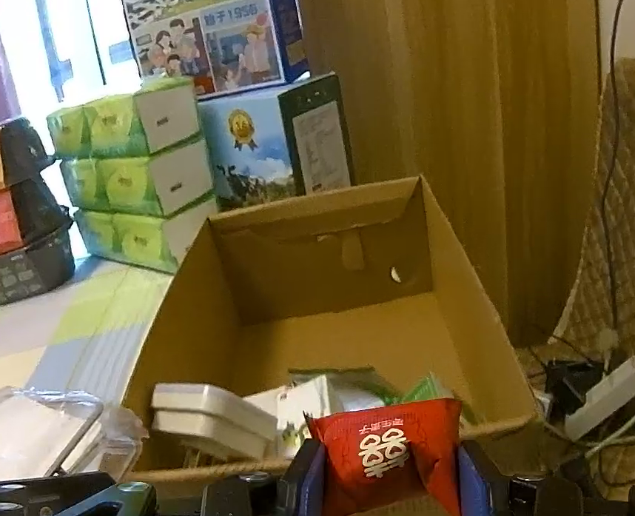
Could you estimate how far the curtain near (429, 30) is from the camera? Tell me briefly.
=> Maybe 803 millimetres.
the point at (565, 283) or the point at (479, 300) nearer to camera
Tell me briefly.
=> The point at (479, 300) is closest.
Compute the norm of the vector from the curtain near (429, 30) to the point at (559, 208). Tell me briefly.
=> Close to 411 millimetres.
Camera-to-point at (559, 208) range? Tell me briefly.
=> The point at (559, 208) sits about 960 millimetres away.
Does the point at (406, 405) lie beyond 290 millimetres of the camera? True or false?
=> false
Looking at this photo, is the point at (341, 232) or the point at (51, 239) farther from where the picture was taken? Tell me briefly.
=> The point at (51, 239) lies farther out.
